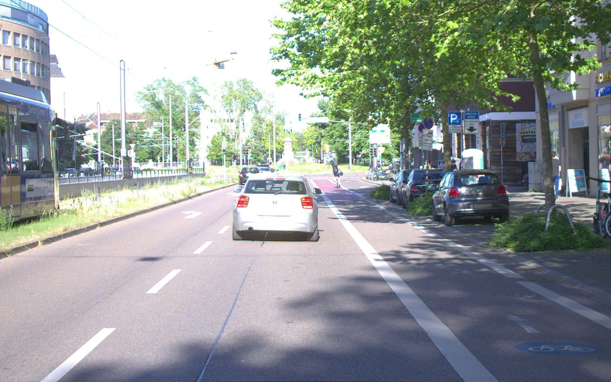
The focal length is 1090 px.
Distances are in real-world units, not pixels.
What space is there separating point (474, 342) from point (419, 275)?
6.36m

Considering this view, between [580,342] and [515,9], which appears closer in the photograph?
[580,342]

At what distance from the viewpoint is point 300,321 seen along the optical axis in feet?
37.1

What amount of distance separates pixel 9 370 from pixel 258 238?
13434 mm

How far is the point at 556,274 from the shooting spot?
16.9m

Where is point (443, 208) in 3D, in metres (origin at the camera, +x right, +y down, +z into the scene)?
(4.04, 0.63, 31.39)

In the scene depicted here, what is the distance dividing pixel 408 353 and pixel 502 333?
63.2 inches

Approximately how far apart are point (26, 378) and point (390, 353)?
10.2ft

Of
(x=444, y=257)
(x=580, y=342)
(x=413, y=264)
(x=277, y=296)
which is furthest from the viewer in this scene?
(x=444, y=257)

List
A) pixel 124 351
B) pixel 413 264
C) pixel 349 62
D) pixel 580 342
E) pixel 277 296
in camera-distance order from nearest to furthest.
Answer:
pixel 124 351, pixel 580 342, pixel 277 296, pixel 413 264, pixel 349 62

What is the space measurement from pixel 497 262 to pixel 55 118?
40.1 feet

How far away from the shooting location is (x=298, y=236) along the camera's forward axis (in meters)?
21.5

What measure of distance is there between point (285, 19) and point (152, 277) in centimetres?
2159

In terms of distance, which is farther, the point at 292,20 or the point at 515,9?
the point at 292,20

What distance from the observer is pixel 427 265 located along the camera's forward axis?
18.5 metres

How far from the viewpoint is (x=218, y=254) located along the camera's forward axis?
1978cm

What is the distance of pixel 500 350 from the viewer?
31.8 ft

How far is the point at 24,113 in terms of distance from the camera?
76.8 feet

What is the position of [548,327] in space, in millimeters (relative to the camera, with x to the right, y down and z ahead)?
(2519, 1430, 11224)

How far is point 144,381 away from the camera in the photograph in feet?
26.6

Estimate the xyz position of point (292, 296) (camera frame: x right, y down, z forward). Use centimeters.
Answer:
(-13, 135, 1360)

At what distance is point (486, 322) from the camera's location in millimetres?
11483

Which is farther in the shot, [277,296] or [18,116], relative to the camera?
[18,116]
